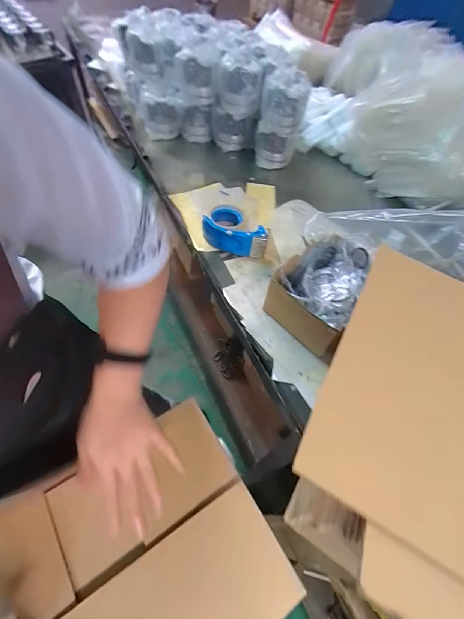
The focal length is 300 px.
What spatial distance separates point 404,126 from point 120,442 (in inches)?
35.57

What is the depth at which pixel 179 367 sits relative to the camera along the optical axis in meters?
1.348

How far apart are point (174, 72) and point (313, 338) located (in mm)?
881

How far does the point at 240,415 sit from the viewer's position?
87.9 cm

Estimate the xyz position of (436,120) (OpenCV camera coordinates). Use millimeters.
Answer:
(452, -417, 655)

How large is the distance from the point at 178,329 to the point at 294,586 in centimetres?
105.1

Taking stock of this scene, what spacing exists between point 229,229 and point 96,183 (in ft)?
1.416

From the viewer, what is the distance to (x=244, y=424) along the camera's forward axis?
862mm

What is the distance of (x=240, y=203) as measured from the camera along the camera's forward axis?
2.581 ft

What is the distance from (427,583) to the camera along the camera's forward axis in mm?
222

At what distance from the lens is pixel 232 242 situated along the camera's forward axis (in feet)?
2.119

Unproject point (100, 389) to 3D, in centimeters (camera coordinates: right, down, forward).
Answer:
(-16.1, 9.8, 36.2)

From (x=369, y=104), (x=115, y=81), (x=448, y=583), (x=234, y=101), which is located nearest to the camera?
(x=448, y=583)

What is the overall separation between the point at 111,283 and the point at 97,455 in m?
0.207

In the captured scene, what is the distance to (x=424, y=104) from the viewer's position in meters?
0.684

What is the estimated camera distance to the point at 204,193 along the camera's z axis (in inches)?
31.96

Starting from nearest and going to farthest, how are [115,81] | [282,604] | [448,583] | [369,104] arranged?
1. [448,583]
2. [282,604]
3. [369,104]
4. [115,81]

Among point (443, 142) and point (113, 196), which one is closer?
point (113, 196)

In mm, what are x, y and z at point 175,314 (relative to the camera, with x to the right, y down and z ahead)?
(-264, 25, 1373)

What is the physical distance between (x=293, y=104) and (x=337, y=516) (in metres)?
0.834

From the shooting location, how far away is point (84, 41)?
133.9 centimetres

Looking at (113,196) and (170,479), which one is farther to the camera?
(170,479)

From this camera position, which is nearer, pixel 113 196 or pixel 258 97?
pixel 113 196
